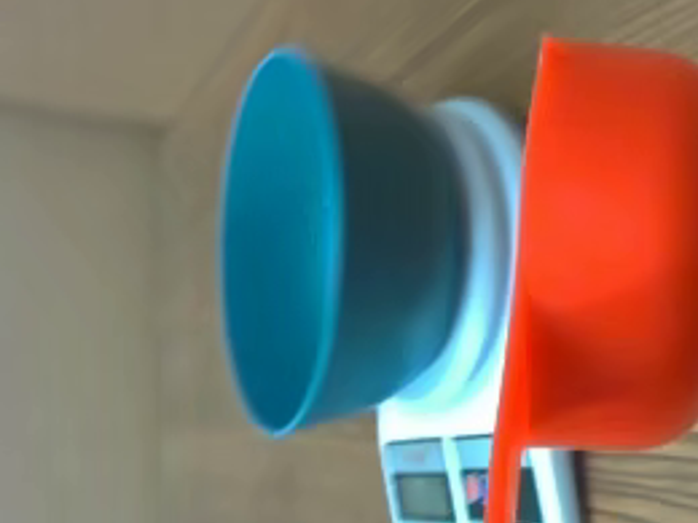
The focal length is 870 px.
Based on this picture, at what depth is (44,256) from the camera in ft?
3.59

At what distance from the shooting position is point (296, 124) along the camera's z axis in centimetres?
44.2

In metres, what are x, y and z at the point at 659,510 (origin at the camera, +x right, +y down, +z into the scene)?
(0.113, 0.092, 0.301)

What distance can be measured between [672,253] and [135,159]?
1.09m

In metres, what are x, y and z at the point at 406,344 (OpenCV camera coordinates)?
(0.024, 0.034, 0.354)

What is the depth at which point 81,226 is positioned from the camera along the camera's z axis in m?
1.11

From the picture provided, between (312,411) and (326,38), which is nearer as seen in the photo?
(312,411)

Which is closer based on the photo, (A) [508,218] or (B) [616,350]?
(B) [616,350]

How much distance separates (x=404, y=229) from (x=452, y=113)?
0.282 ft

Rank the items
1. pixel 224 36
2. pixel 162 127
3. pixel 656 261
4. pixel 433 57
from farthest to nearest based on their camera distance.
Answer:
pixel 162 127
pixel 224 36
pixel 433 57
pixel 656 261

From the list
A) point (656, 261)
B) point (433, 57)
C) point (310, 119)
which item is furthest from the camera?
point (433, 57)

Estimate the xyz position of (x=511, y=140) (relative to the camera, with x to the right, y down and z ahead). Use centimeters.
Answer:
(7.0, -5.2, 37.3)

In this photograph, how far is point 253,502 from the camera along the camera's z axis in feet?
2.50

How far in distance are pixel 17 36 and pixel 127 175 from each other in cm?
26.5

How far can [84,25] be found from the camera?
0.87 m

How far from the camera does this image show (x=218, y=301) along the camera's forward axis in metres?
0.89

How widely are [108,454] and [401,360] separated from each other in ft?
2.73

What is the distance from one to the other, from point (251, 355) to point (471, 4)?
211 mm

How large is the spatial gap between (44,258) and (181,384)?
224 millimetres

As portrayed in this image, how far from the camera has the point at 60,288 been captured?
1.10 metres

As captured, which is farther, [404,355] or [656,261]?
[404,355]

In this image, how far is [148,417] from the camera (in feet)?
3.71

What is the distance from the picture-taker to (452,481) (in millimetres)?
408
